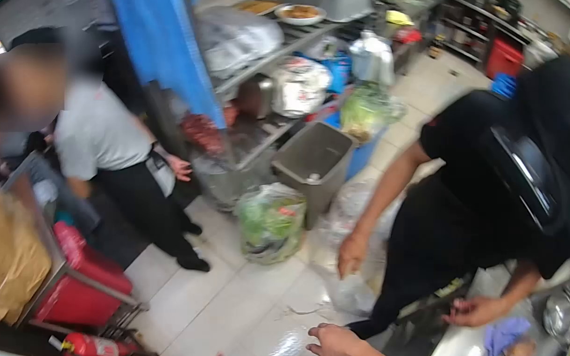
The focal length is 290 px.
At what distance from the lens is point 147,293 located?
1474 mm

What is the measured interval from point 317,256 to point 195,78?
1154mm

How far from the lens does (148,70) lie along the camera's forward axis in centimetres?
105.3

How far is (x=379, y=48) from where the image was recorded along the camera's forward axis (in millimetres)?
1513

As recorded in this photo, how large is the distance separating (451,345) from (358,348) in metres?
0.36

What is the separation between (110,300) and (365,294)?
4.492 ft

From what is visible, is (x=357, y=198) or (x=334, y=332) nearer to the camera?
(x=334, y=332)

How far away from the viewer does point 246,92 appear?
1.35 metres

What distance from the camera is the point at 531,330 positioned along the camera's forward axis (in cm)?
54.2

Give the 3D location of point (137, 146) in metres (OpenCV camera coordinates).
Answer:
(-0.466, -0.116, 0.831)

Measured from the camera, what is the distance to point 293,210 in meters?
1.39

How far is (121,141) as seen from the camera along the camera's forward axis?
29.78 inches

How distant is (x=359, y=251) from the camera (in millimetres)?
731

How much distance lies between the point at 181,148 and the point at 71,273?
843 millimetres

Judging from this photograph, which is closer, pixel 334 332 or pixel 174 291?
pixel 334 332

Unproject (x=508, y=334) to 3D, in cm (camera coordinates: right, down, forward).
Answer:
(68.6, 42.2, 56.3)

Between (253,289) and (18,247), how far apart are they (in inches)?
47.96

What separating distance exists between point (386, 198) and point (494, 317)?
0.41 metres

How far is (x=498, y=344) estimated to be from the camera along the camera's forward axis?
56.2 cm

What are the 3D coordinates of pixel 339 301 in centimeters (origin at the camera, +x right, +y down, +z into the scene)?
(29.6, 64.0, 139.9)
